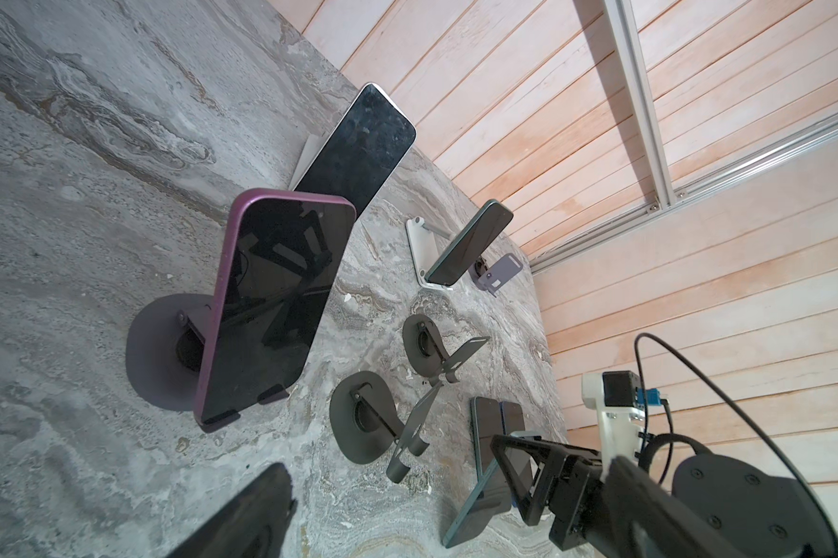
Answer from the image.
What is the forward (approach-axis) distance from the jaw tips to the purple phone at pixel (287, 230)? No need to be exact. 100 mm
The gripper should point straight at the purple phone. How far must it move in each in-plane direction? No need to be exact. left by 80 mm, up by 41 mm
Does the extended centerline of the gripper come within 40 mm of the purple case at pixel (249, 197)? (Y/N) N
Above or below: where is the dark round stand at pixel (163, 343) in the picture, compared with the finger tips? above
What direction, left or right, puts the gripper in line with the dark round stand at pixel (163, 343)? left
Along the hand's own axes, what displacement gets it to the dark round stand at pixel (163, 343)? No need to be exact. left by 198 mm, down by 42 mm, forward by 128 mm
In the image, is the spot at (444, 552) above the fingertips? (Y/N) N
